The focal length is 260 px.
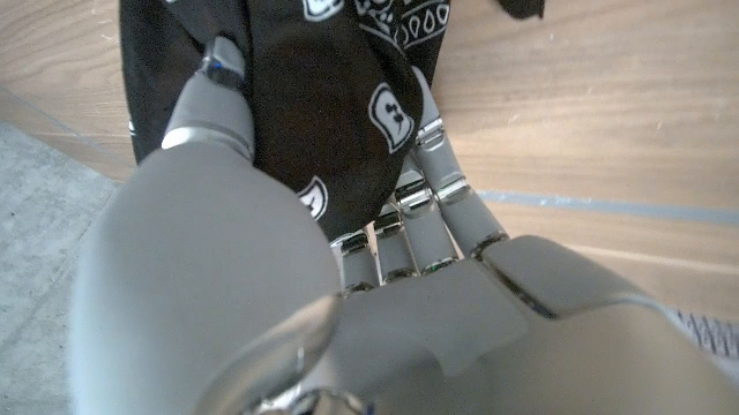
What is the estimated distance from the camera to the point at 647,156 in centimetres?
19.0

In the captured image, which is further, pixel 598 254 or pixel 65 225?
pixel 65 225

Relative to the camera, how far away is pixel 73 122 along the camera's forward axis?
0.475 meters

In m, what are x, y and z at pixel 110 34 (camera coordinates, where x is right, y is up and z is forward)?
(-0.247, 0.162, 0.250)

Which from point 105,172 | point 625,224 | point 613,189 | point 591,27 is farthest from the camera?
point 105,172

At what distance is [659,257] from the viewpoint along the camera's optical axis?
0.950 ft

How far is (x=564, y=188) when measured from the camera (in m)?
0.243

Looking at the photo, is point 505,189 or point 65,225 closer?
point 505,189

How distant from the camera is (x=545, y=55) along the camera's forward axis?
153 mm

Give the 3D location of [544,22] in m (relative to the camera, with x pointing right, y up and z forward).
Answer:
(0.098, 0.096, 0.140)

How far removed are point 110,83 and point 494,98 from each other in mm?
443

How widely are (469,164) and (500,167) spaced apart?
2.8cm

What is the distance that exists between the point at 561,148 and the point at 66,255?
98.5 cm

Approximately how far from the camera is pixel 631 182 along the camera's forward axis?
214 mm

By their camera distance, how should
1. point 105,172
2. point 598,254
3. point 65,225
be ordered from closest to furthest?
point 598,254
point 65,225
point 105,172

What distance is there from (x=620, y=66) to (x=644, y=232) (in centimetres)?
20.4

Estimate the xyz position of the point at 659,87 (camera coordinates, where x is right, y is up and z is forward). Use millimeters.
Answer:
(172, 68, 149)

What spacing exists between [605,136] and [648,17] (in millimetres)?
79

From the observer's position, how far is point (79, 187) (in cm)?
63.0

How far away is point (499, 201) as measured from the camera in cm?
28.9

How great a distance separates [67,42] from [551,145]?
0.492m

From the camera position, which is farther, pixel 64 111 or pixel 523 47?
pixel 64 111

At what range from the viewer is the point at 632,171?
0.204m
